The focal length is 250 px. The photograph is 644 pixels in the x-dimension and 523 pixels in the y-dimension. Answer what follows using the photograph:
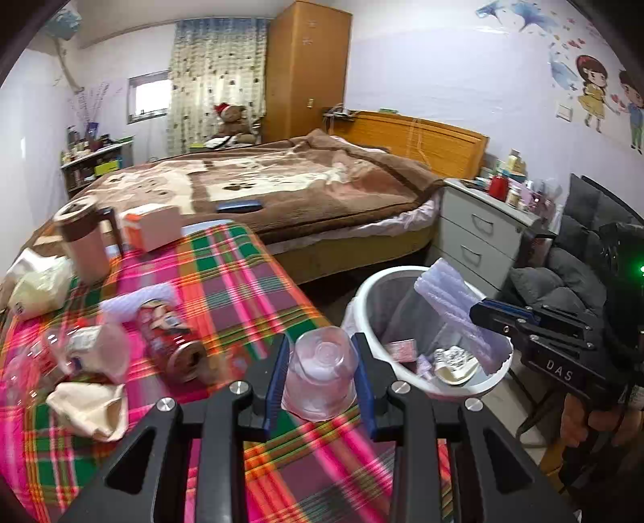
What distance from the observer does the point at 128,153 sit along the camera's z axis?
1.600m

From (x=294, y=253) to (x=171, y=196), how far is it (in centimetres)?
54.1

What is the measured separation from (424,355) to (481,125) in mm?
1294

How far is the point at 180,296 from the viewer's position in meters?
0.298

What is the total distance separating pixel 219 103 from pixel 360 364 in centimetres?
276.5

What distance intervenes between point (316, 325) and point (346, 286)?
863mm

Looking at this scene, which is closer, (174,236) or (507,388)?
(174,236)

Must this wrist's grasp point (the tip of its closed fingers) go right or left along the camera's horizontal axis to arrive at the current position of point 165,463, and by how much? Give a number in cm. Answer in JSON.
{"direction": "left", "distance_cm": 3.7}

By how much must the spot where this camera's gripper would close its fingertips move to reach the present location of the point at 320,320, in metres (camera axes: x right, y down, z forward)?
(0.004, 0.015, 0.158)

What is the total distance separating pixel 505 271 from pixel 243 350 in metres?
0.908

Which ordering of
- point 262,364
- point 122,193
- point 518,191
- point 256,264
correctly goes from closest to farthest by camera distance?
point 262,364 → point 256,264 → point 518,191 → point 122,193

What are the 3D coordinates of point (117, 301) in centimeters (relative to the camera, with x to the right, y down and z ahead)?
(-24.2, 2.8, 22.6)

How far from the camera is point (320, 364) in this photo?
9.5 centimetres

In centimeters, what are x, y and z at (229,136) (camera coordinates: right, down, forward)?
(-88.6, -141.8, 206.5)

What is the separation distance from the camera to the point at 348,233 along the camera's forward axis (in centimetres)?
75.1

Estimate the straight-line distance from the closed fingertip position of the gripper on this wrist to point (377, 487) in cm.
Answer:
13.9

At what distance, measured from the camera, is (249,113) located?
208.2cm

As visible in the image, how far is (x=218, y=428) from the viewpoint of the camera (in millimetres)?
54

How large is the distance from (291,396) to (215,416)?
5.9 centimetres

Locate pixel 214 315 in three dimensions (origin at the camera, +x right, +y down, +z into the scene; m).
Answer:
(-0.124, 0.044, 0.277)

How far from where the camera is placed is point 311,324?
28.2 cm

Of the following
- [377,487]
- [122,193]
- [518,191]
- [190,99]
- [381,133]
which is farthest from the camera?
[190,99]

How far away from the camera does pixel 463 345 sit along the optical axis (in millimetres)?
378

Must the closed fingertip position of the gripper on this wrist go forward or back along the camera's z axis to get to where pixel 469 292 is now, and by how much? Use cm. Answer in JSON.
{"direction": "forward", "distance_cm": 4.6}

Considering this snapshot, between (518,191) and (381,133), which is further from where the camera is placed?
(381,133)

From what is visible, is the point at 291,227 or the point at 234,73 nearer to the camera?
the point at 291,227

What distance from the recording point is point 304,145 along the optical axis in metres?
1.505
